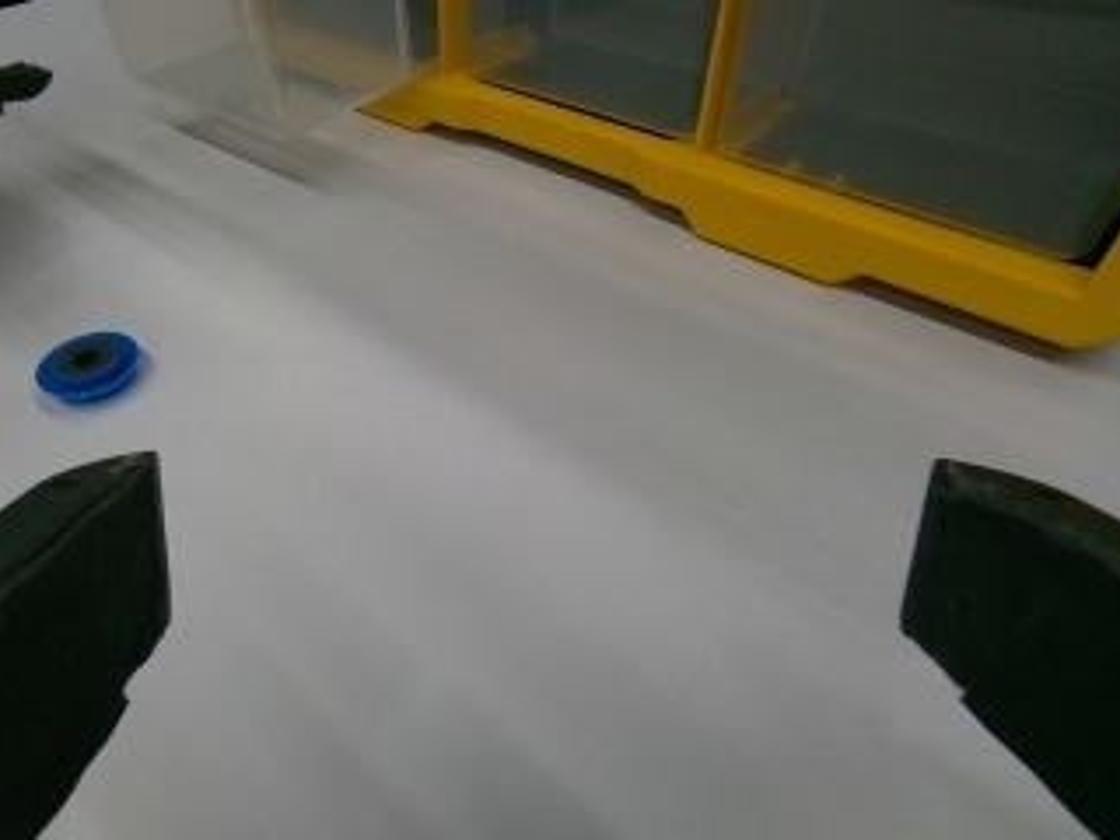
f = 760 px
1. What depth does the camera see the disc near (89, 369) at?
219 millimeters
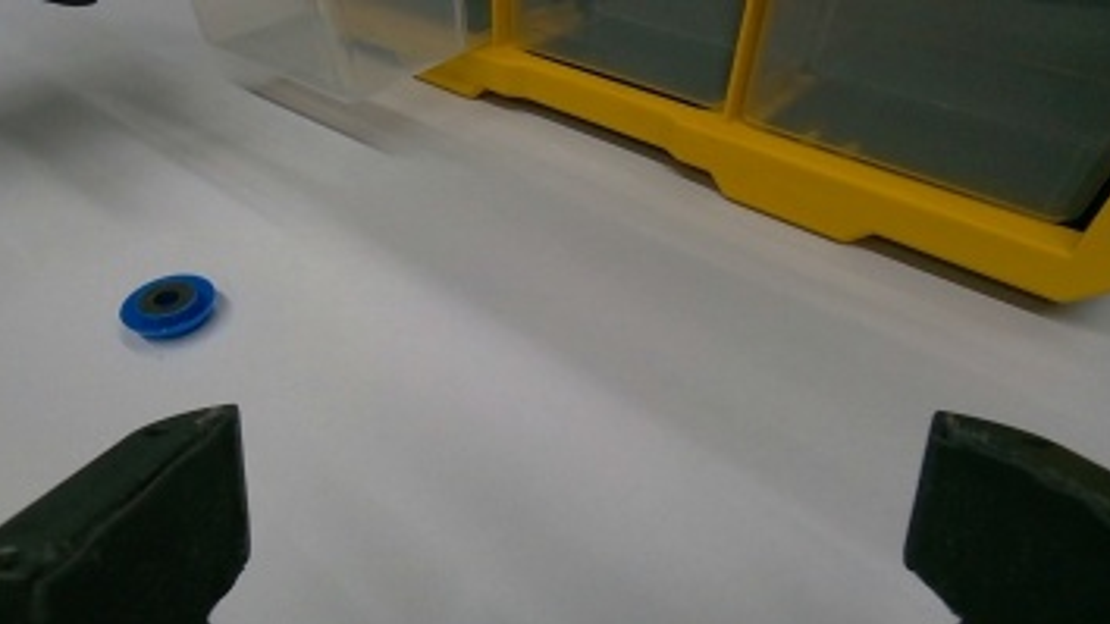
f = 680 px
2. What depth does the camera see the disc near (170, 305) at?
219 millimeters
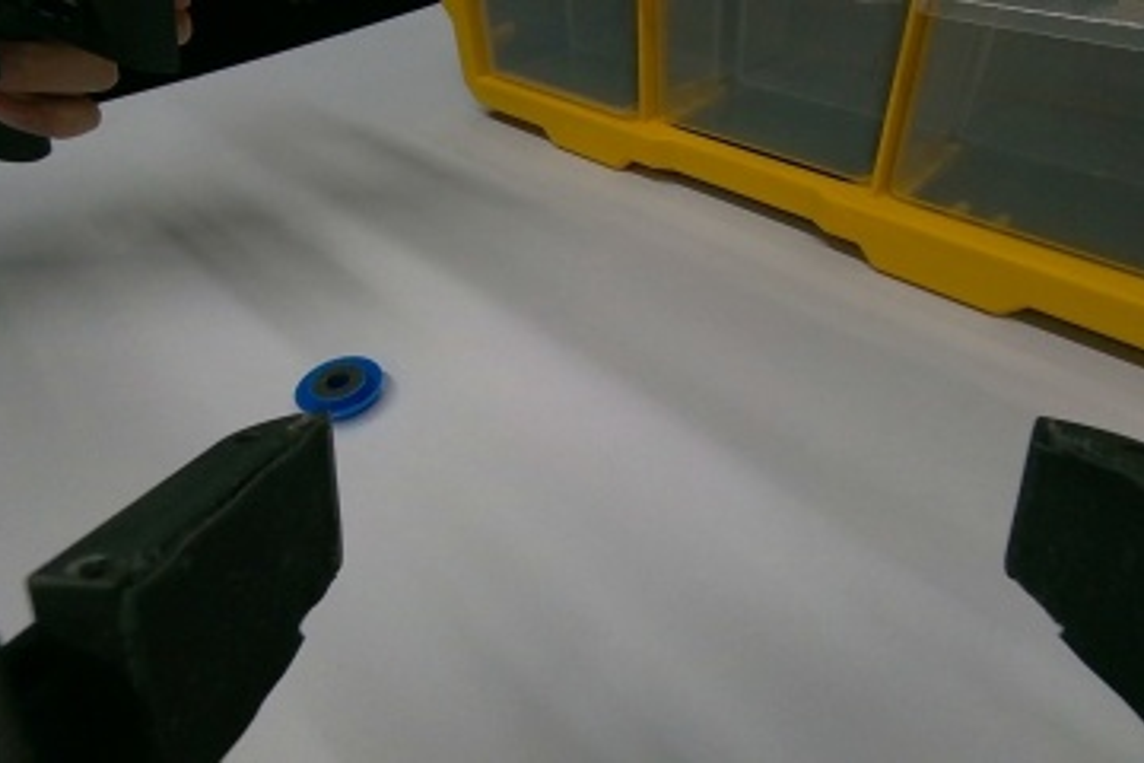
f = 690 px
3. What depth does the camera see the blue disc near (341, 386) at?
236 millimeters
